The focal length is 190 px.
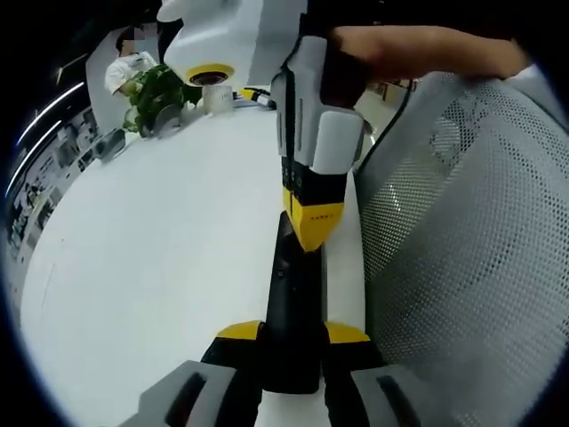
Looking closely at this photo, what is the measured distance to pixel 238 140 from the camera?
311 mm

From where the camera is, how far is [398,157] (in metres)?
0.164

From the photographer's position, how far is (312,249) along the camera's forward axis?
0.430 feet

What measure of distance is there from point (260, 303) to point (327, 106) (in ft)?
0.436

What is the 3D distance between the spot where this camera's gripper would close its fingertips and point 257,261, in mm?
48

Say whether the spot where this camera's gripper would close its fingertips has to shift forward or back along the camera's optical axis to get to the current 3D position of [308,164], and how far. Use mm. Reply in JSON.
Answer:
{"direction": "back", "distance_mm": 40}

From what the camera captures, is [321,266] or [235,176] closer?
[321,266]

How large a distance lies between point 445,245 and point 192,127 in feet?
1.871

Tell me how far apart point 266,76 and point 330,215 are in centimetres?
9.9

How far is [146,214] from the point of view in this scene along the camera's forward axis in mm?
197

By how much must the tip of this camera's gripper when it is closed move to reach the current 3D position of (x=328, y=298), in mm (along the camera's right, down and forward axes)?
(29, 3, 11)

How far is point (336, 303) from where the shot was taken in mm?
132

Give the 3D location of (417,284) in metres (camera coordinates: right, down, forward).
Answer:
(0.089, 0.040, 0.110)

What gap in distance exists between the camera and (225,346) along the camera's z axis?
2.91 inches

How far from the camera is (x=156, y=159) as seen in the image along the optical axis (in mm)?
301

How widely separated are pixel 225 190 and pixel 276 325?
17.2cm

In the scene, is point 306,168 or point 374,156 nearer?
point 306,168

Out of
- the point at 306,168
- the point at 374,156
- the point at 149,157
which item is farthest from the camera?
the point at 149,157

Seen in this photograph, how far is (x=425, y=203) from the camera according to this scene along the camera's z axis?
12.4 centimetres

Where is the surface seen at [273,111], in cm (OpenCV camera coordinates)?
(-5.6, -31.1, 43.1)

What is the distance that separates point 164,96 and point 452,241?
0.696 m

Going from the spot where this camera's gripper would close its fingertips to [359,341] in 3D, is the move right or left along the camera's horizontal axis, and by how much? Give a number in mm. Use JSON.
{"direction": "right", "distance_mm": 36}

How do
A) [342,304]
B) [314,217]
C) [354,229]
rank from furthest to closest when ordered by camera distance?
[354,229]
[342,304]
[314,217]

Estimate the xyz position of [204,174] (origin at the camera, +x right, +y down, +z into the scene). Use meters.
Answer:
(-0.132, -0.078, 0.244)

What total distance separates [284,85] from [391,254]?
149 mm

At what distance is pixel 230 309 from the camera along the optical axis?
0.129 metres

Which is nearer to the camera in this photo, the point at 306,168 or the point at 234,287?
the point at 306,168
